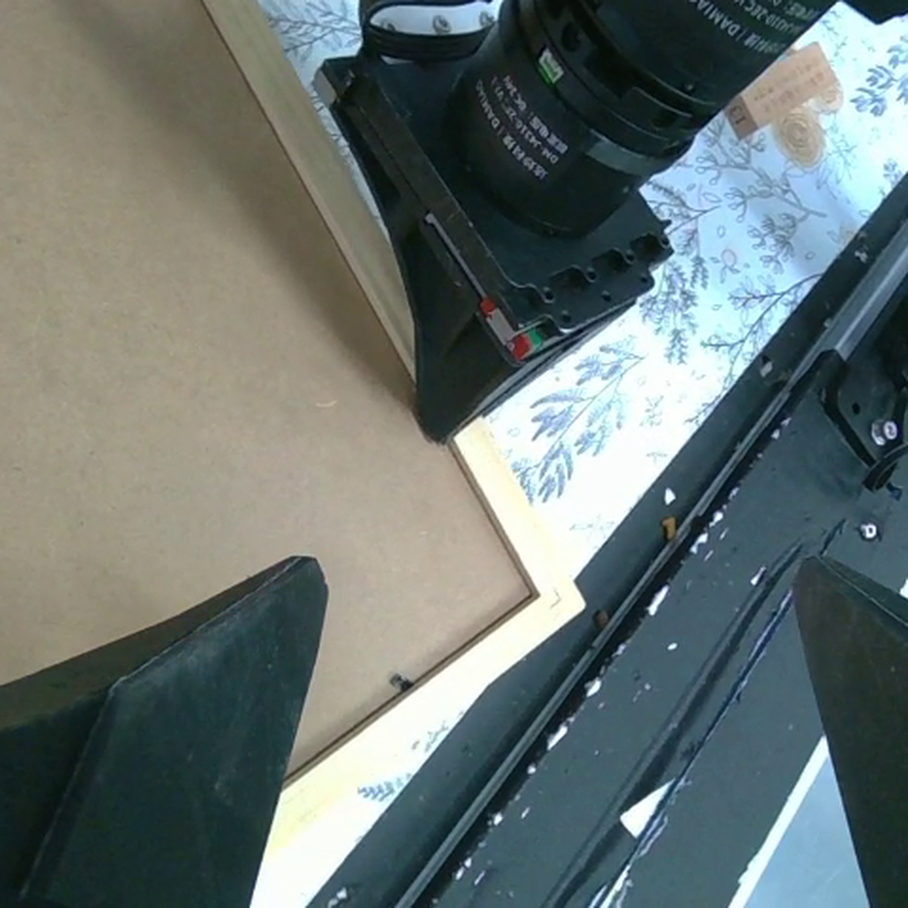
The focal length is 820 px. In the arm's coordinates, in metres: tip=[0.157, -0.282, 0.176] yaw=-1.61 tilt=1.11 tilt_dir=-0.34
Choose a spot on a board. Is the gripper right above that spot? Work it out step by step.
Board: pixel (89, 369)
Where the gripper would land: (331, 576)
Offset right in the picture ≈ -0.079 m
Offset up in the picture ≈ 0.063 m
Picture right, in the arm's axes = (cos(yaw), sin(yaw)) = (cos(-1.61), sin(-1.61)) = (-0.039, -0.999)
Picture up, in the arm's axes = (-sin(yaw), cos(yaw)) = (0.999, -0.039)
Move = offset right · picture right + offset up · picture up = -0.079 · (-0.039, -0.999) + 0.063 · (0.999, -0.039) = (0.066, 0.076) m
New position = tip + move = (0.157, -0.282) + (0.066, 0.076) = (0.223, -0.206) m
Length of the move = √(0.066² + 0.076²) = 0.101 m
Lined up (within 0.02 m)? 0.101 ≥ 0.02, so no
